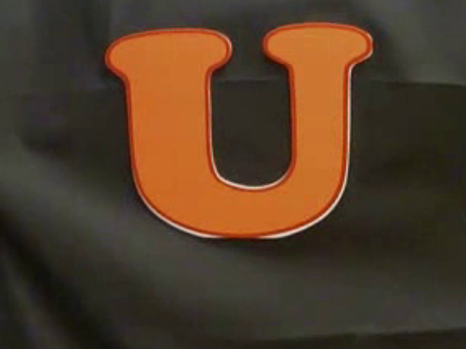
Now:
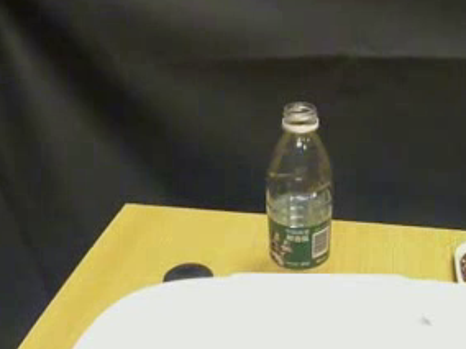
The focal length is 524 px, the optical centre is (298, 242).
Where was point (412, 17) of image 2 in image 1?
[423, 288]
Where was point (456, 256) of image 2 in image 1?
out of view
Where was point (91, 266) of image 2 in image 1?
out of view
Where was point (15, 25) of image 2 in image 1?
[23, 275]
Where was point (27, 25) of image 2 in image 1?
[34, 277]
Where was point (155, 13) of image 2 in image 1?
[163, 283]
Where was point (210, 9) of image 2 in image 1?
[220, 282]
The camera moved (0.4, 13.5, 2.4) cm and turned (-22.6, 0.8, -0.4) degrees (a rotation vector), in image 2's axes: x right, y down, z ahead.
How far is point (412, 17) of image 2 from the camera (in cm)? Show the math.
Match in image 1: (423, 288)
Lens distortion: too large to triangulate
Estimated depth ≈ 58.5 cm
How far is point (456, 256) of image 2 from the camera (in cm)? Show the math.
Match in image 1: out of view, so can't triangulate
Estimated depth ≈ 55.7 cm
